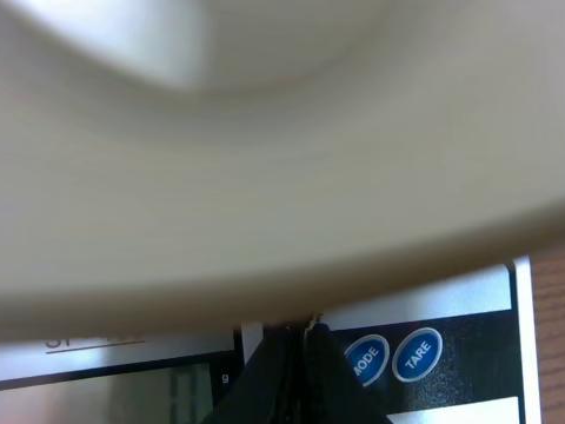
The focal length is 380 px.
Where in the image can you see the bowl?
[271,177]

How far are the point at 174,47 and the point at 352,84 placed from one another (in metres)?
0.050

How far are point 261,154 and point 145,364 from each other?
0.199 ft

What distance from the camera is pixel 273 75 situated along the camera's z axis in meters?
0.108

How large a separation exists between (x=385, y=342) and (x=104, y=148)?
8.7 centimetres

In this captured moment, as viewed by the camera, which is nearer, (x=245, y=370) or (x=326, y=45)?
(x=245, y=370)

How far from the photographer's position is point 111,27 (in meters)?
0.100

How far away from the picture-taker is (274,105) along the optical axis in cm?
10.8

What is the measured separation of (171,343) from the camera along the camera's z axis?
92 mm

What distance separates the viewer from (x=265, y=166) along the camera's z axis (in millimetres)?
108

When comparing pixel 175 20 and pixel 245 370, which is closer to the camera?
pixel 245 370

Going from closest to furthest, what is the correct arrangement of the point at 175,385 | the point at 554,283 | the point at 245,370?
1. the point at 245,370
2. the point at 175,385
3. the point at 554,283

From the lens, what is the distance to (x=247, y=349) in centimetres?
9.3

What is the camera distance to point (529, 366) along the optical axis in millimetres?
98

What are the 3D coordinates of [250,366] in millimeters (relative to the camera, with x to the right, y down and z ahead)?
(-6, 30, 73)

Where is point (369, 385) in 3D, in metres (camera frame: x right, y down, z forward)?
(0.022, 0.044, 0.095)

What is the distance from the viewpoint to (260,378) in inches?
2.70
